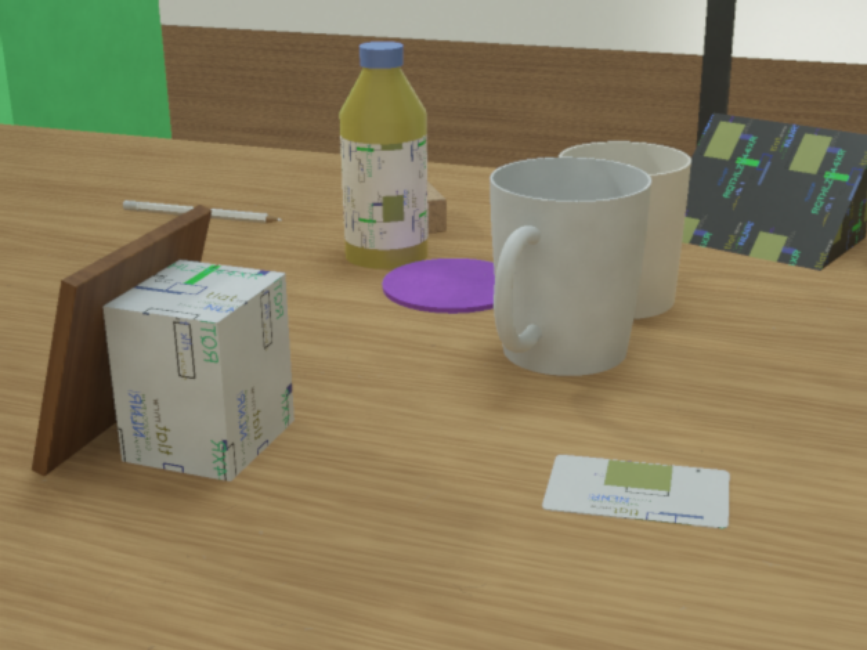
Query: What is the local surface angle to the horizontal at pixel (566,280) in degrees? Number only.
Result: 86
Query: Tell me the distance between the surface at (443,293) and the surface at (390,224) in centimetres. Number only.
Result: 7.7
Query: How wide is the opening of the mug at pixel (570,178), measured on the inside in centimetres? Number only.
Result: 9.0
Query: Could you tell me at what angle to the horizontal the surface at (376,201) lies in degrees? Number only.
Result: 90
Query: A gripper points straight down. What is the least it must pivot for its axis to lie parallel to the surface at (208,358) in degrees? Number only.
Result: 0
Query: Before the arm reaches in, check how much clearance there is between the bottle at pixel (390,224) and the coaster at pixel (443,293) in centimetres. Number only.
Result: 0.4
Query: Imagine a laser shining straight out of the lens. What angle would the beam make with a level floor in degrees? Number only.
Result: 23
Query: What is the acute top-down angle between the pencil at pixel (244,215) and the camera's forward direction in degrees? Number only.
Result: 71
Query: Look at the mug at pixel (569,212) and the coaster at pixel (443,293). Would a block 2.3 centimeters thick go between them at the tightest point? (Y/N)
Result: Y.
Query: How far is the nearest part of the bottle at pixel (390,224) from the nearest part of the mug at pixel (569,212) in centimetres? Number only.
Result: 13.4
